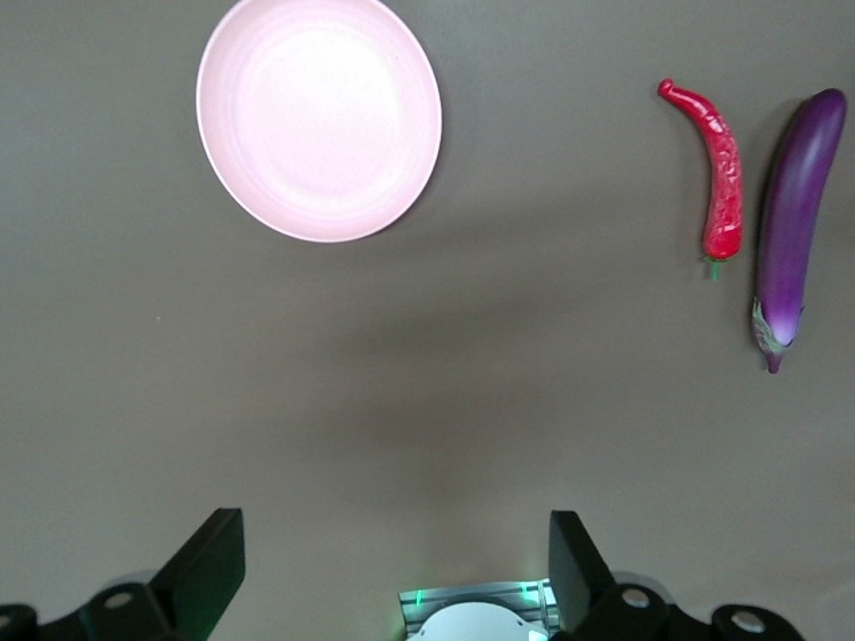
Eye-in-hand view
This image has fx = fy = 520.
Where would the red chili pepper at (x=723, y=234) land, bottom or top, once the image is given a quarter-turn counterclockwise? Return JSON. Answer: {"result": "top"}
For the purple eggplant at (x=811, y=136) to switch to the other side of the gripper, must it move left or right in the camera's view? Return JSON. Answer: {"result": "left"}
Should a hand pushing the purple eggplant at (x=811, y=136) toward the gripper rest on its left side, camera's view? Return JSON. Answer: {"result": "no"}
